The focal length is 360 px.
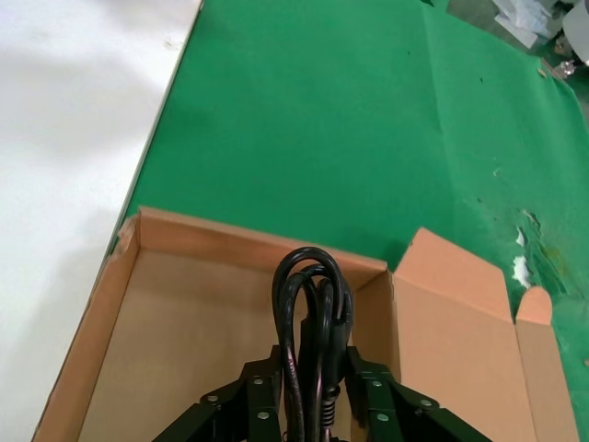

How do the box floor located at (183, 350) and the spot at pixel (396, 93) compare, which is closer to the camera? The box floor located at (183, 350)
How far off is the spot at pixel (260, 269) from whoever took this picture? 27.4cm
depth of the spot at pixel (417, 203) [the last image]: 36.9cm
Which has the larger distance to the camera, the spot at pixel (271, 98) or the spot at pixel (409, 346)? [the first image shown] The spot at pixel (271, 98)
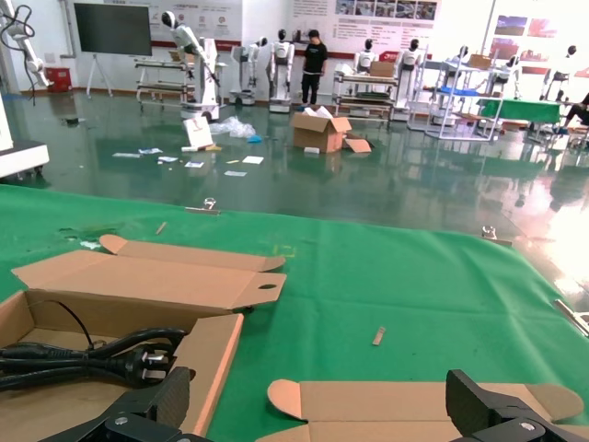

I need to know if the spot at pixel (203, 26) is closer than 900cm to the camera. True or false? True
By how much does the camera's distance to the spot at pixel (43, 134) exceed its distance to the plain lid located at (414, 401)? 357.7cm
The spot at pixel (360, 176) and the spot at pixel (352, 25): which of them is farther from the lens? The spot at pixel (352, 25)
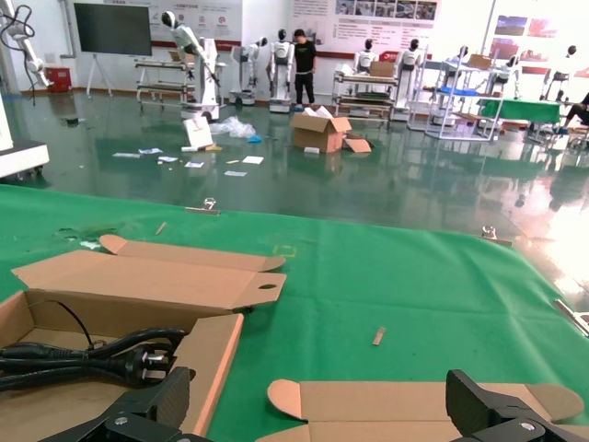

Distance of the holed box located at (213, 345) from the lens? 33.9cm
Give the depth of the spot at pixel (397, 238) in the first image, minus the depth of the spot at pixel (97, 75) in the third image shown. -536.1cm
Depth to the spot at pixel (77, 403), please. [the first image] 19.7cm
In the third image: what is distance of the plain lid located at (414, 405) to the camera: 34.8cm
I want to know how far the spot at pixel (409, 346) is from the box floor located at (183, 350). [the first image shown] 15.2cm
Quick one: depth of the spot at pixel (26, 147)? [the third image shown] 262.1cm
